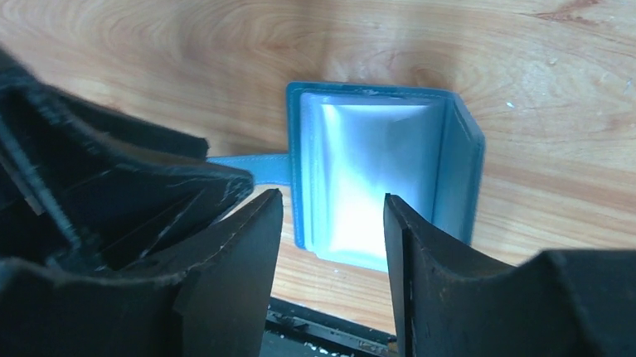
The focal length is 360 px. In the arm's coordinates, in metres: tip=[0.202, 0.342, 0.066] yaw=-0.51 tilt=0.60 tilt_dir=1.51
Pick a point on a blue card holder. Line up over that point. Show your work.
Blue card holder: pixel (384, 139)
Where the gripper would land: (352, 171)
Gap right in the image ≈ 0.015 m
Gap up in the image ≈ 0.018 m
Image right, in the arm's axes = (cos(yaw), sin(yaw)) = (cos(-0.51), sin(-0.51)) = (0.873, -0.488)
Image up, in the arm's axes = (-sin(yaw), cos(yaw)) = (0.488, 0.873)
Move = gap right · image right + gap up · image up = 0.015 · (0.873, -0.488) + 0.018 · (0.488, 0.873) = (0.022, 0.008) m
Target = tip + move = (0.202, 0.342) + (0.022, 0.008) = (0.224, 0.350) m
Length of the move = √(0.022² + 0.008²) = 0.023 m
Lined up before the move (within 0.02 m)? 0.023 ≥ 0.02, so no
